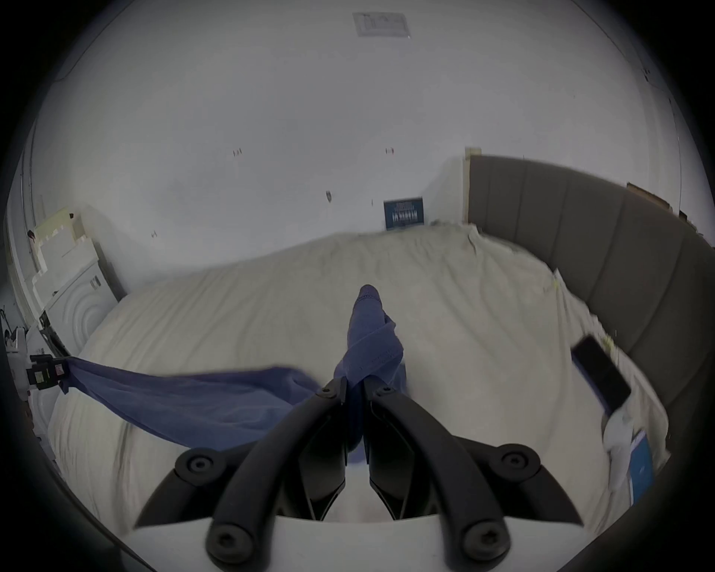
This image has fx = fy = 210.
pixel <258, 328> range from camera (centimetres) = 44
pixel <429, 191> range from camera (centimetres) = 84
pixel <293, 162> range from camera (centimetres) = 73
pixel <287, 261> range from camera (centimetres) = 73
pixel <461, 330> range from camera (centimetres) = 35
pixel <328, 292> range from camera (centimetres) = 52
